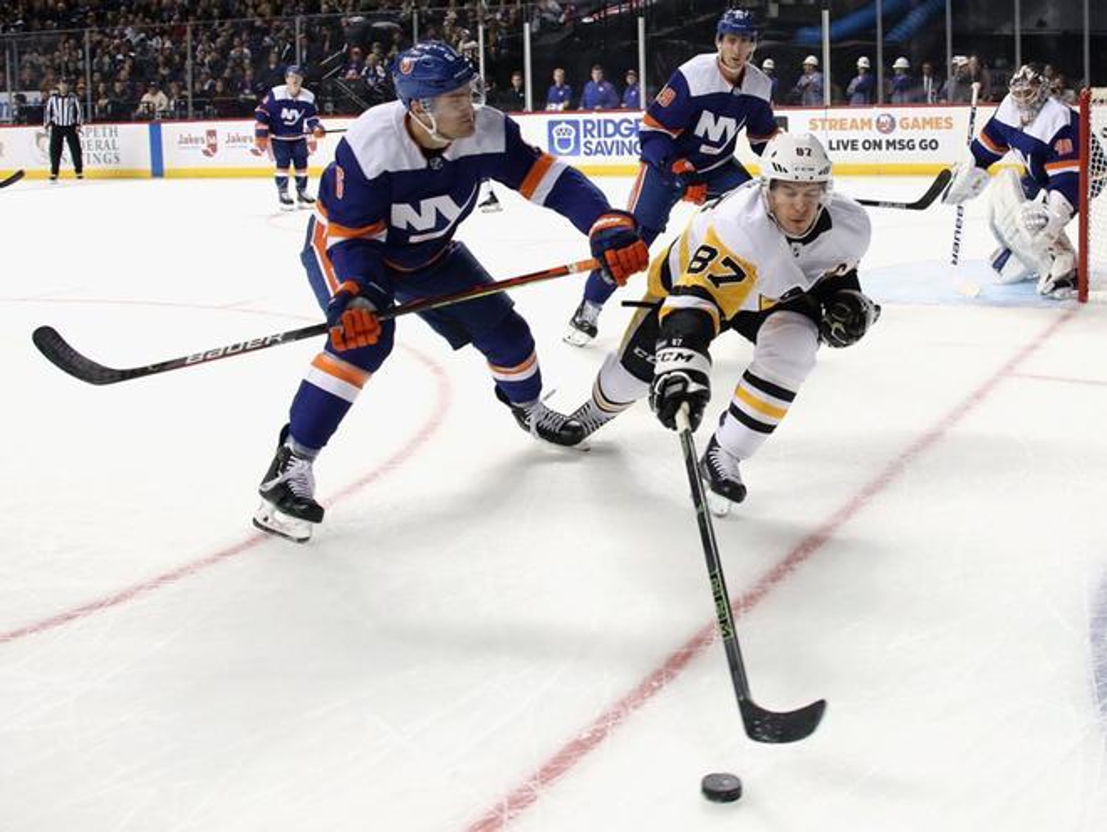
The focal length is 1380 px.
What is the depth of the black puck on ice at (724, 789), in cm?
185.8
